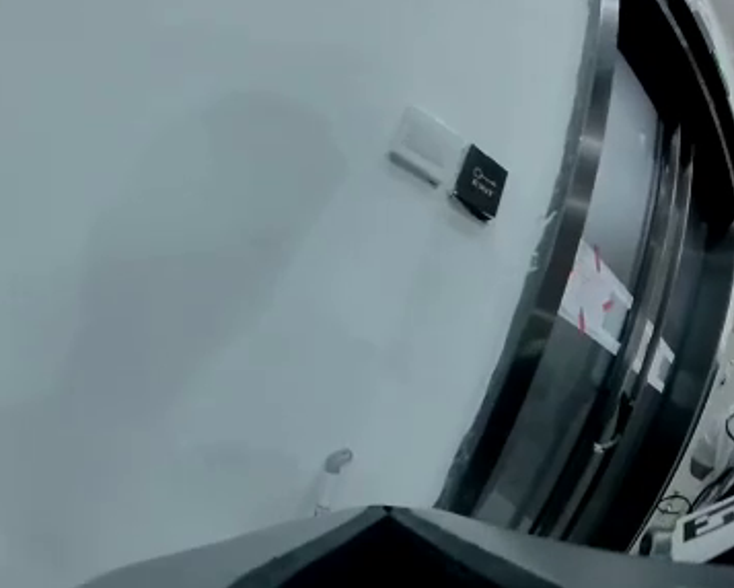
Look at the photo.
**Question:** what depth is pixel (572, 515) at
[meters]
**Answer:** Roughly 1.137 meters.

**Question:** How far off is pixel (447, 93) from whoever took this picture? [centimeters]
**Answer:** Roughly 44.6 centimeters.

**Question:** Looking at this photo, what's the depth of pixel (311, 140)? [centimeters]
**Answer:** Roughly 37.9 centimeters.

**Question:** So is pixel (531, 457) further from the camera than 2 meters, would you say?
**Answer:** No.

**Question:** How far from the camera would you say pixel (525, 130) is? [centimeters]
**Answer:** Roughly 50.9 centimeters.

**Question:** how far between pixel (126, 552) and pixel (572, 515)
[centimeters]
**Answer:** Roughly 182.5 centimeters.

